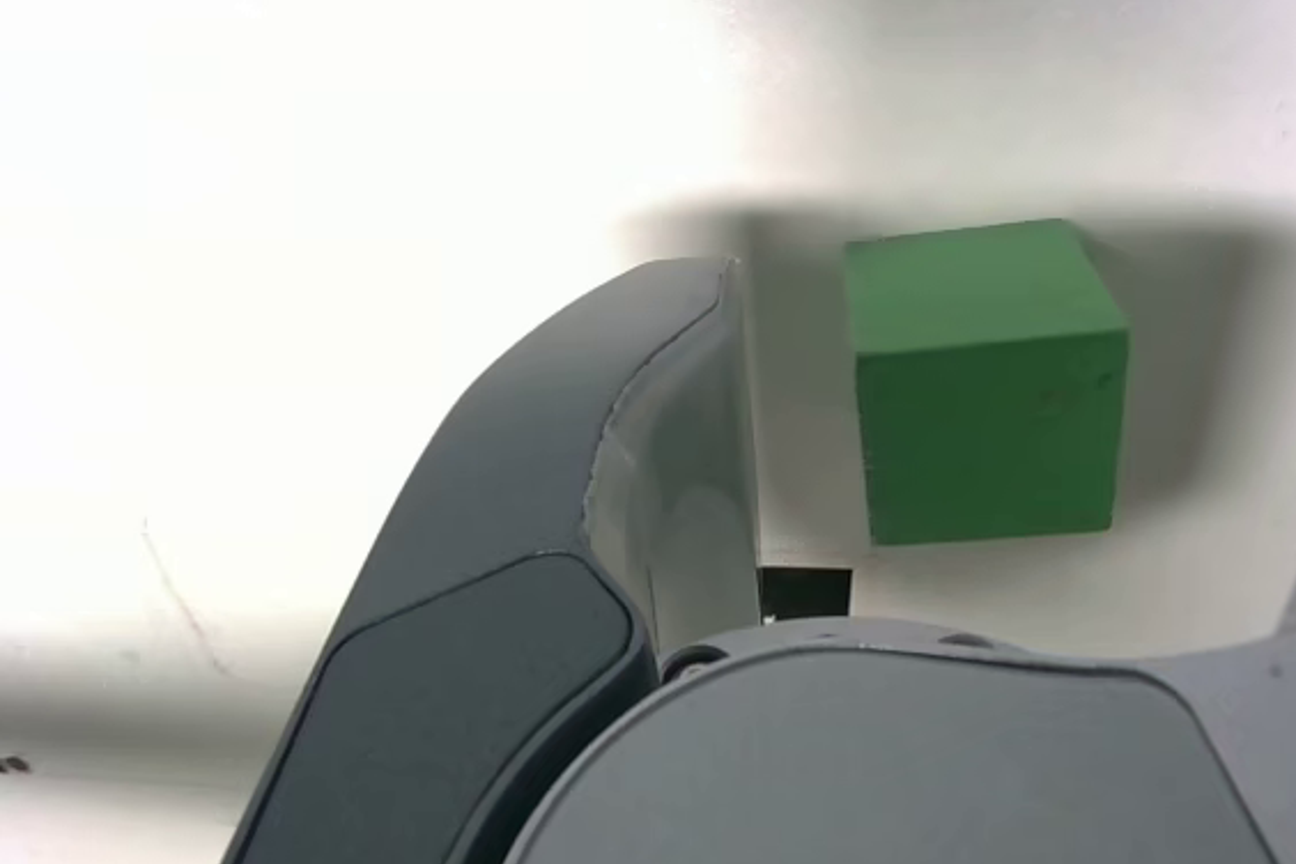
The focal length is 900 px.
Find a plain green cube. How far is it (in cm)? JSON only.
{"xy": [989, 327], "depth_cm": 13.3}
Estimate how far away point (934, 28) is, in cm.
14.5
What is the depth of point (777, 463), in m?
0.196
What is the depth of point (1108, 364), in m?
0.131
